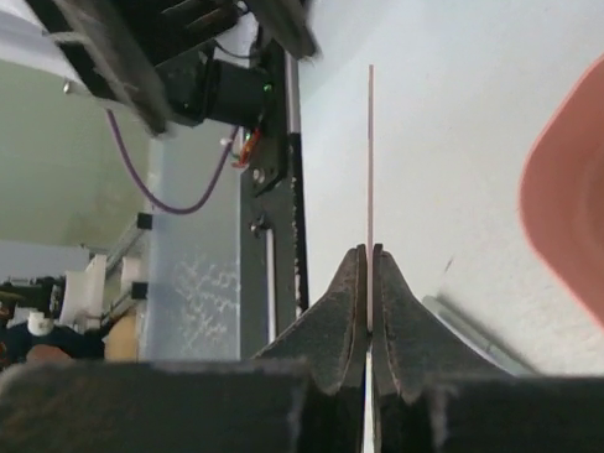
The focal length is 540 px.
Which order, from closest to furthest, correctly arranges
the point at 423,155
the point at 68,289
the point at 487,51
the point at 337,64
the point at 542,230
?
the point at 542,230
the point at 487,51
the point at 423,155
the point at 337,64
the point at 68,289

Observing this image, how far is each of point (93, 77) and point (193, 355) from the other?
1.740ft

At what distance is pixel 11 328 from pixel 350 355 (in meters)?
1.295

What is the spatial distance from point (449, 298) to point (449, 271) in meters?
0.016

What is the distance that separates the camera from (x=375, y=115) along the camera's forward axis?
15.89 inches

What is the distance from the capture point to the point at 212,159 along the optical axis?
72.9 cm

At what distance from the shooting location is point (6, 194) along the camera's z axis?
1.982 metres

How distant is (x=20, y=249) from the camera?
86.96 inches

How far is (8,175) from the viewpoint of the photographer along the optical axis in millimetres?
1905

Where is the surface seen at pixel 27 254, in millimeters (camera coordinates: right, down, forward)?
(-1041, 103, 2215)

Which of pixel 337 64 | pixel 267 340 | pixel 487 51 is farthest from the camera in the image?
pixel 267 340

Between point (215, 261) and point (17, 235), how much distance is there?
71.23 inches

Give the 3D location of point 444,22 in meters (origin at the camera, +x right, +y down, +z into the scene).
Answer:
(0.096, -0.137, 0.342)

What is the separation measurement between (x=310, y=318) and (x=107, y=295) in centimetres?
110.7

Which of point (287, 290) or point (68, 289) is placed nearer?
point (287, 290)

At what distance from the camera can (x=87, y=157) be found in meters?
1.898

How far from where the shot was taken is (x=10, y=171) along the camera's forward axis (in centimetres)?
189.2

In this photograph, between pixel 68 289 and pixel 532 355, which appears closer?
pixel 532 355

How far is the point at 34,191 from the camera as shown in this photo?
6.543 feet

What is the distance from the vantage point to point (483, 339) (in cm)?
27.8

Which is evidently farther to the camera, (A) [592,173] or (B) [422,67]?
(B) [422,67]

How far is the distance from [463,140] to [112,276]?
3.138ft

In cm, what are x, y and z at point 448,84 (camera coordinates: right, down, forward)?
(9.5, -9.2, 33.2)
